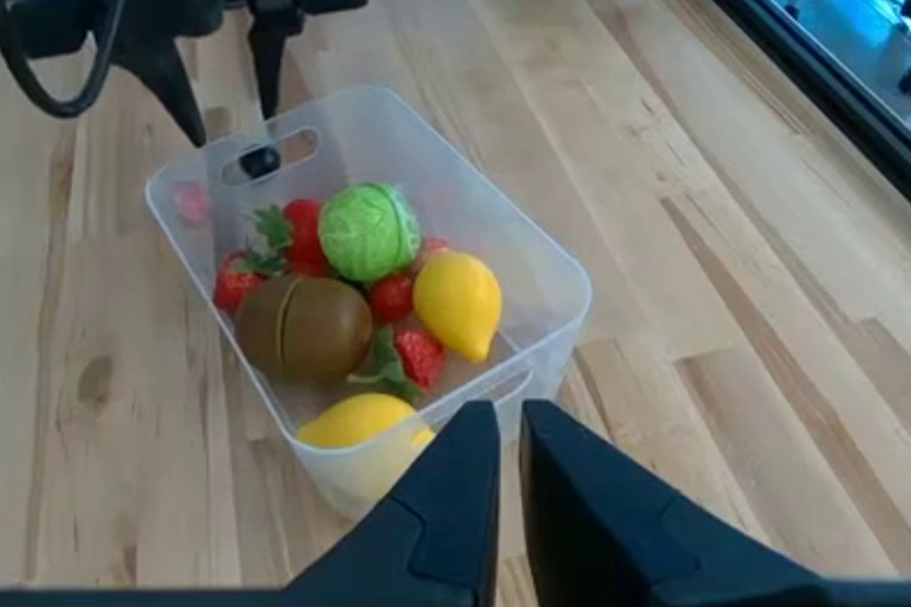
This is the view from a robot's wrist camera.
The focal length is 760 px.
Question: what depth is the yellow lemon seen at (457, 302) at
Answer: Approximately 13in.

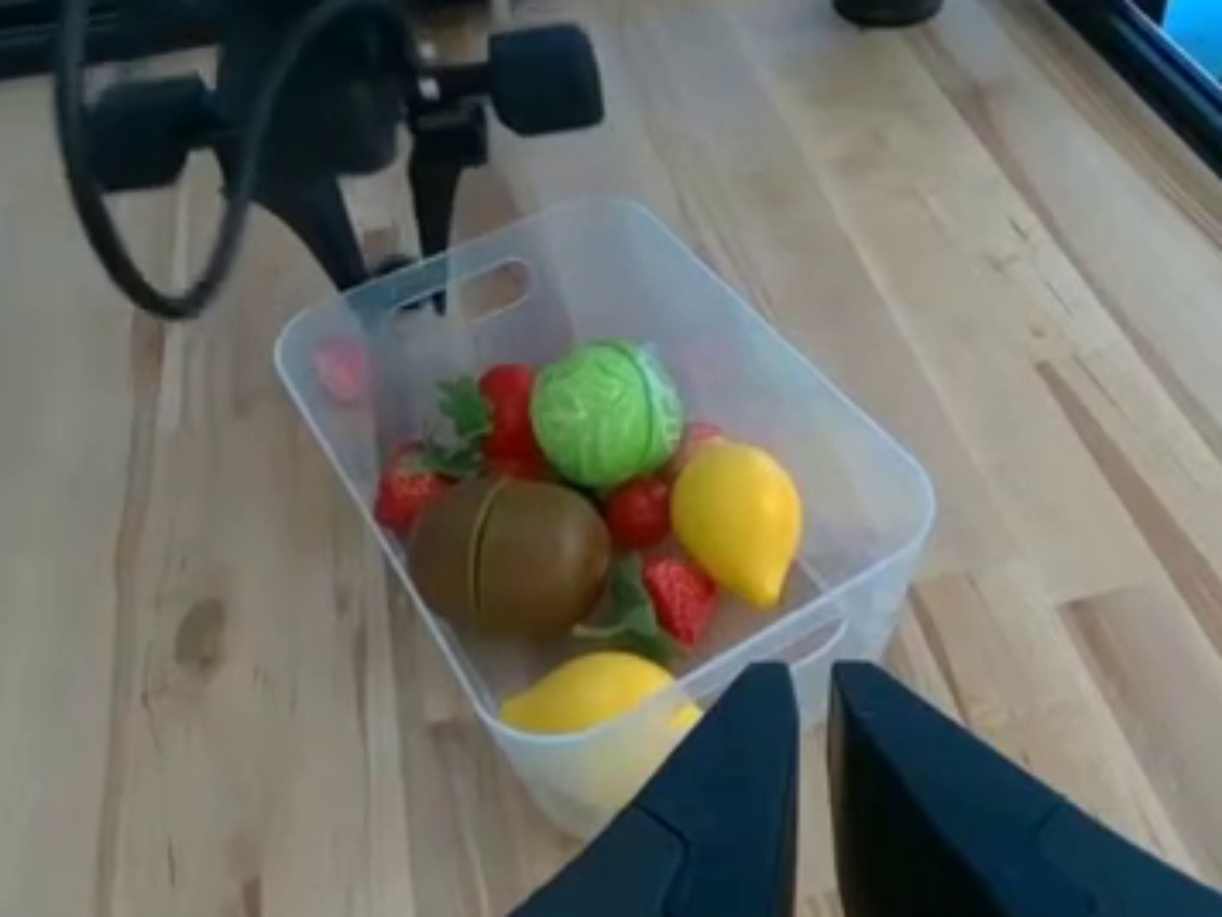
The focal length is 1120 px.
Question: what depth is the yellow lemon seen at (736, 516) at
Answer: Approximately 13in.

